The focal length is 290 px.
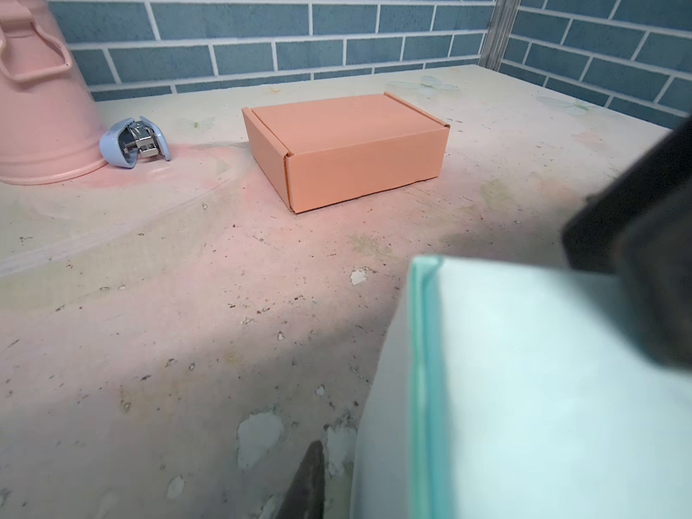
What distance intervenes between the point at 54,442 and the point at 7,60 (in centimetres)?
23.8

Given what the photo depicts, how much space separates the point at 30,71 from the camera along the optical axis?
219 millimetres

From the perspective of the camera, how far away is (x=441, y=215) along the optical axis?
24.4 cm

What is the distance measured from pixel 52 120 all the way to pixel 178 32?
10.14 inches

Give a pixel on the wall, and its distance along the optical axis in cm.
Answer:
[231,22], 44.0 cm

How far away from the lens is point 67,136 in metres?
0.247

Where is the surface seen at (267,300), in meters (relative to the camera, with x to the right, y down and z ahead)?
(-0.046, 0.023, 0.172)

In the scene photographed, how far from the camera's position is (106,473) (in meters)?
0.109

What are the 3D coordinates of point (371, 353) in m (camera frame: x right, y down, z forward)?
(0.013, 0.046, 0.149)

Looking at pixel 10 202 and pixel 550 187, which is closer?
pixel 10 202

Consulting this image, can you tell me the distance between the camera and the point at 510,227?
0.768 feet

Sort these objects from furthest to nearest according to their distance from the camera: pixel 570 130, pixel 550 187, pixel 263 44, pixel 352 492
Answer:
1. pixel 263 44
2. pixel 570 130
3. pixel 550 187
4. pixel 352 492

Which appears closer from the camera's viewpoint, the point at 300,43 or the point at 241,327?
the point at 241,327

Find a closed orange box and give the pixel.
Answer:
[346, 146]

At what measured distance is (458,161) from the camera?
31.5 cm

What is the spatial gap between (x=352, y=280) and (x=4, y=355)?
0.588ft

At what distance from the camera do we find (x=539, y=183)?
0.287 m

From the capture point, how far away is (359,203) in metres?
0.250

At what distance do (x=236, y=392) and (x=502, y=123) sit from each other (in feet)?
1.445
